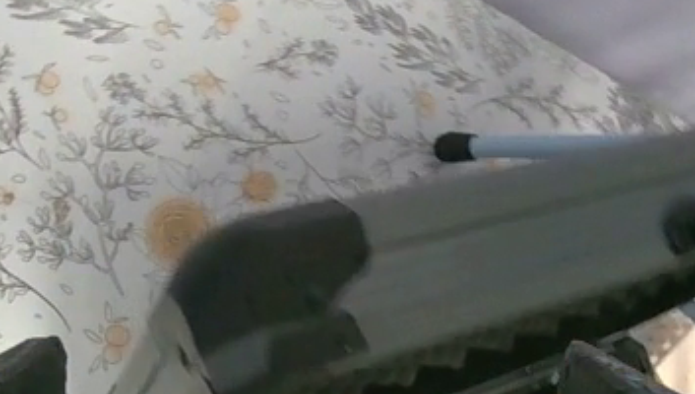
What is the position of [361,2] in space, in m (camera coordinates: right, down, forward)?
(0.008, -0.125, 0.557)

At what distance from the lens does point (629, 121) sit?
63.8 centimetres

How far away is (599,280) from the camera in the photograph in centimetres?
24.7

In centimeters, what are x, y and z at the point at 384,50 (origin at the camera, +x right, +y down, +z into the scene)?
(2.4, -9.4, 55.5)

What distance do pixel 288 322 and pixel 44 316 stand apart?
25.8 cm

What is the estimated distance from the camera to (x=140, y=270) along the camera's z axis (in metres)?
0.447

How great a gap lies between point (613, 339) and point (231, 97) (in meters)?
0.270

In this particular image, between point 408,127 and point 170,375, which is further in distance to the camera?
point 408,127

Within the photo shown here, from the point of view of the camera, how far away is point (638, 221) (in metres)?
0.262

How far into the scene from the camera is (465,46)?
0.586m

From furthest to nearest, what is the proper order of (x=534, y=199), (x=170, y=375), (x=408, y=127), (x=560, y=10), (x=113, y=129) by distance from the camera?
(x=560, y=10) → (x=408, y=127) → (x=113, y=129) → (x=534, y=199) → (x=170, y=375)

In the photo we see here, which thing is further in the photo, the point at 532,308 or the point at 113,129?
the point at 113,129

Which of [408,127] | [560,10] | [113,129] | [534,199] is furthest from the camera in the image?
[560,10]

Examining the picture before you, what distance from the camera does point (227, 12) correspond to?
511 millimetres

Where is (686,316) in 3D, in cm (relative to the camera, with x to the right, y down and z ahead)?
(23.2, 8.2, 58.4)

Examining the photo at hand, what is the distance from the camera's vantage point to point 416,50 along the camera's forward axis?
56.6 centimetres

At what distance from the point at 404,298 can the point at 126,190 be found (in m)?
0.274

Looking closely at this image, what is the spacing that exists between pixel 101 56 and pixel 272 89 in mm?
102

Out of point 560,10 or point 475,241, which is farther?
point 560,10

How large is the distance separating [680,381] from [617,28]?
0.799 feet

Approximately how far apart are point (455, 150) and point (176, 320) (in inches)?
13.91

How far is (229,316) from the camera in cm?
20.2

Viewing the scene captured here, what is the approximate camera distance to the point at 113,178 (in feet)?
1.489
